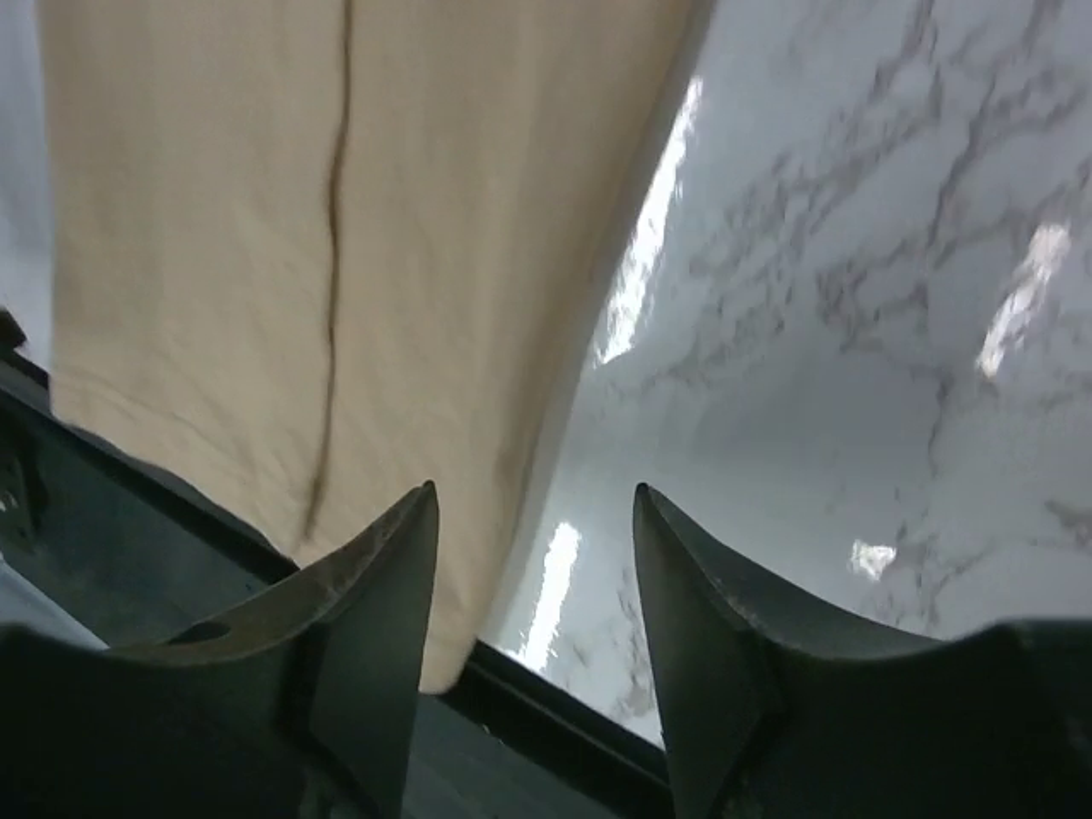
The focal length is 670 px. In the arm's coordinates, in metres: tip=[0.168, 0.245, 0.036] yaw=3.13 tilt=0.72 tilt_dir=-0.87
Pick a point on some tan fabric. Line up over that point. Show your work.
Tan fabric: at (468, 128)
Spot straight below the gripper: (586, 462)
Offset right in the picture ≈ -0.030 m
Offset up in the picture ≈ 0.080 m
Picture right, in the arm's axes = (cos(yaw), sin(yaw)) = (cos(3.13), sin(3.13)) = (-1.000, 0.012)
Picture up, in the arm's axes = (-sin(yaw), cos(yaw)) = (-0.012, -1.000)
Move = offset right · picture right + offset up · picture up = -0.030 · (-1.000, 0.012) + 0.080 · (-0.012, -1.000) = (0.029, -0.080) m
Target = tip + move = (0.168, 0.245) + (0.029, -0.080) = (0.197, 0.165) m
Distance to move = √(0.029² + (-0.080)²) = 0.085 m
Lined up before the move (within 0.02 m)? 0.085 ≥ 0.02, so no
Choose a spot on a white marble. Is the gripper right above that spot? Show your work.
White marble: at (840, 357)
Spot straight below the gripper: (586, 462)
Offset right in the picture ≈ 0.057 m
Offset up in the picture ≈ 0.035 m
Picture right, in the arm's axes = (cos(yaw), sin(yaw)) = (cos(3.13), sin(3.13)) = (-1.000, 0.012)
Picture up, in the arm's axes = (-sin(yaw), cos(yaw)) = (-0.012, -1.000)
Move = offset right · picture right + offset up · picture up = 0.057 · (-1.000, 0.012) + 0.035 · (-0.012, -1.000) = (-0.057, -0.034) m
Target = tip + move = (0.168, 0.245) + (-0.057, -0.034) = (0.111, 0.211) m
Distance to move = √((-0.057)² + (-0.034)²) = 0.066 m
Lined up (within 0.02 m)? 0.066 ≥ 0.02, so no
